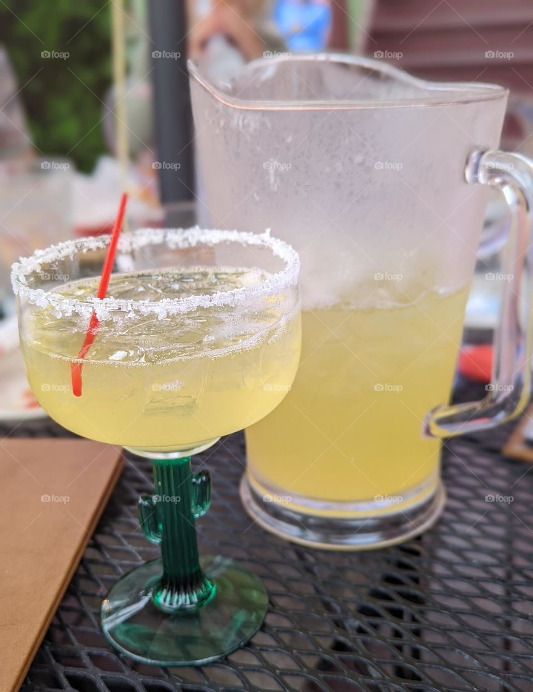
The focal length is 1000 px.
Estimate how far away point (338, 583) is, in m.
0.448
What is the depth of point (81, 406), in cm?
39.2
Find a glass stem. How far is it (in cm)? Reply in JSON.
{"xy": [177, 531], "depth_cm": 43.5}
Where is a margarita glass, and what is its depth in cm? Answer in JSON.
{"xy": [167, 401], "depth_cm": 38.5}
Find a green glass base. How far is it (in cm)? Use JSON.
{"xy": [184, 624], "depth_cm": 43.2}
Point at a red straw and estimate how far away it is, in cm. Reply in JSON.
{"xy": [98, 294], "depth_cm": 40.2}
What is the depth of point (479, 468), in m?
0.540
